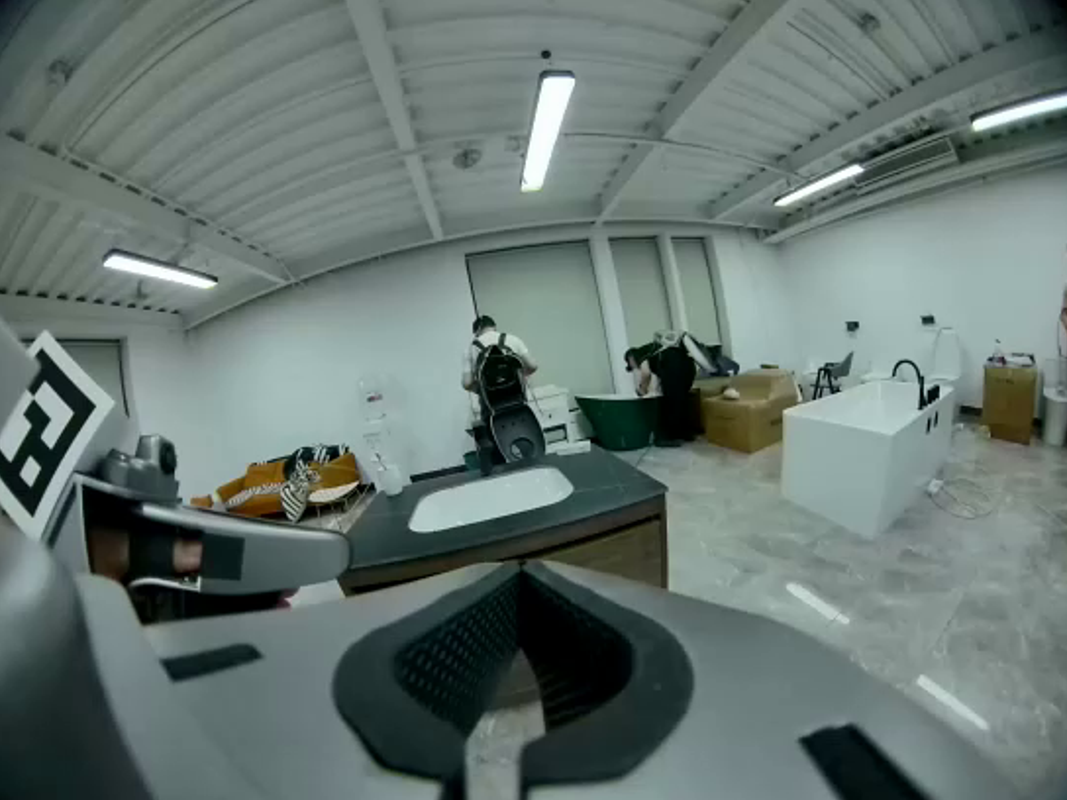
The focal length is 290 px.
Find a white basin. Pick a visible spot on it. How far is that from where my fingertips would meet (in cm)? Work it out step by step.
Where the fingertips would meet: pixel (509, 558), depth: about 10.7 cm
White basin: pixel (491, 502), depth: about 80.3 cm
Forward = object depth - fingertip depth = 80.3 - 10.7 = 69.6 cm
Right of the fingertips: about -9.3 cm
Down from the fingertips: about 17.9 cm
Total distance = sqrt(forward^2 + right^2 + down^2) = sqrt(69.6^2 + (-9.3)^2 + 17.9^2) = 72.5 cm
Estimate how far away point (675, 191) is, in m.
2.786
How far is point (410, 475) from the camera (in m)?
3.375
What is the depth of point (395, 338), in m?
3.164
